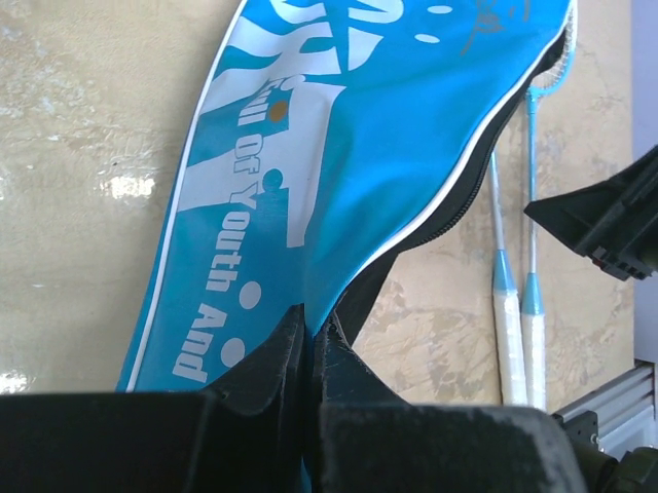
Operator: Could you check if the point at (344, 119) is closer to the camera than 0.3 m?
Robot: yes
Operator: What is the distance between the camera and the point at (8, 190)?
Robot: roughly 0.224 m
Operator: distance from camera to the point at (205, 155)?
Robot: roughly 0.223 m
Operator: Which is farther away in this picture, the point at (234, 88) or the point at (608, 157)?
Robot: the point at (608, 157)
